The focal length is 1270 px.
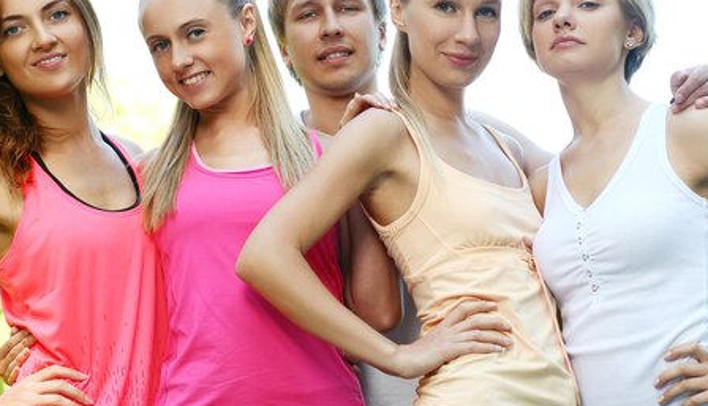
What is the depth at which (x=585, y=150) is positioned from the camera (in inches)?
109

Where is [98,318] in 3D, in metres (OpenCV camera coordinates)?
(-0.54, 0.25, 2.70)

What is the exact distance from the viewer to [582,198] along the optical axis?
8.77 feet

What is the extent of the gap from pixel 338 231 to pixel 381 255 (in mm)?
131

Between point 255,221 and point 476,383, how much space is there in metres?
0.57

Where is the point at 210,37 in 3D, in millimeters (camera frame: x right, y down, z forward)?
(-313, -363, 2766)

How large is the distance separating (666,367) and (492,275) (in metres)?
0.39

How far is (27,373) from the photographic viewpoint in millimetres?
2713

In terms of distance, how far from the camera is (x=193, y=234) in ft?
8.71

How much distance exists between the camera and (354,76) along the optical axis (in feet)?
10.1

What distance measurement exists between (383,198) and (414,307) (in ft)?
1.13

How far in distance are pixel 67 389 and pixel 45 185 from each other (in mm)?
443

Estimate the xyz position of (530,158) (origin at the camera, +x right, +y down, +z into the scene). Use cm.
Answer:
(41, -10, 298)

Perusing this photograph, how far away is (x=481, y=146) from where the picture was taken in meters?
2.80

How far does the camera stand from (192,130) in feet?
9.38

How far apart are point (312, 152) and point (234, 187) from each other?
0.20m

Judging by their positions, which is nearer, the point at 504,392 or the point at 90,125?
the point at 504,392

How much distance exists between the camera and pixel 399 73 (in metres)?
2.85

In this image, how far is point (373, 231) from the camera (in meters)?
2.73
